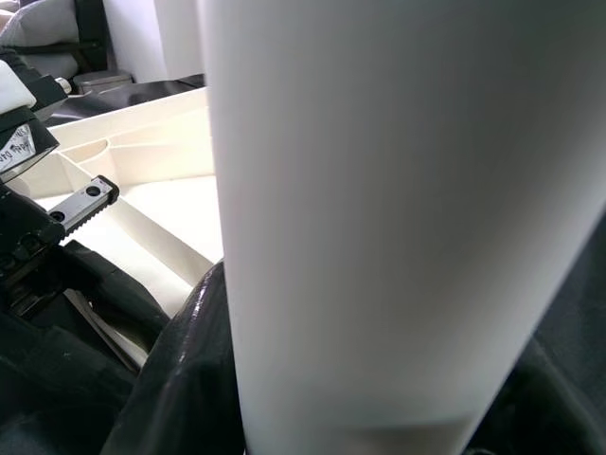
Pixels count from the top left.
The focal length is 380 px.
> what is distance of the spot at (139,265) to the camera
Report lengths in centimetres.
Around 22.1 centimetres.
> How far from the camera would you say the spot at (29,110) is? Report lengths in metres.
Around 0.127 metres.
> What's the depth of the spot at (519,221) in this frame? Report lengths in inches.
Around 2.0 inches.
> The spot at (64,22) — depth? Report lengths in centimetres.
Around 83.4 centimetres.
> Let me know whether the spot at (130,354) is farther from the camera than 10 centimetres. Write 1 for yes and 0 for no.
1
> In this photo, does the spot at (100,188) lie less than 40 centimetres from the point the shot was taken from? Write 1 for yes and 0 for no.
1
